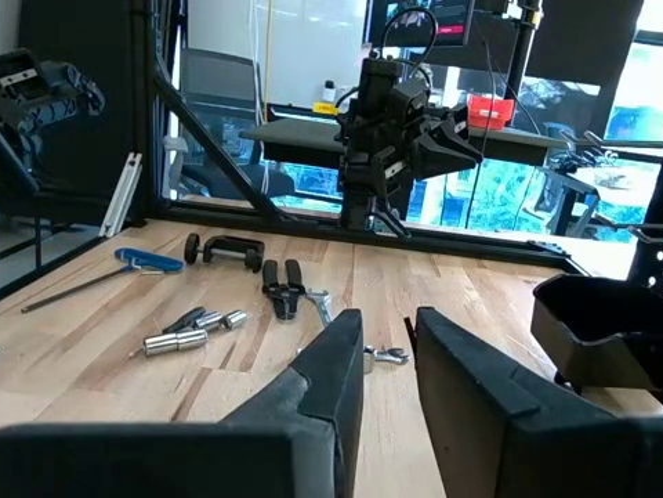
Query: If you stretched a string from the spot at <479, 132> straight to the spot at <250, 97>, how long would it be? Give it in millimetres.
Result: 1726 mm
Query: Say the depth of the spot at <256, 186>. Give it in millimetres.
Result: 764 mm
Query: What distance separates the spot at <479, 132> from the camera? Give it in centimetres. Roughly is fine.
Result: 103 cm
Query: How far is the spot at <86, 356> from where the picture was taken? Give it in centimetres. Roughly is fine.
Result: 40 cm
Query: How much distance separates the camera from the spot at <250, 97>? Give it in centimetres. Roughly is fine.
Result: 246 cm
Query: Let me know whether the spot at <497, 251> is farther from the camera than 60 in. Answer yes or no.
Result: No
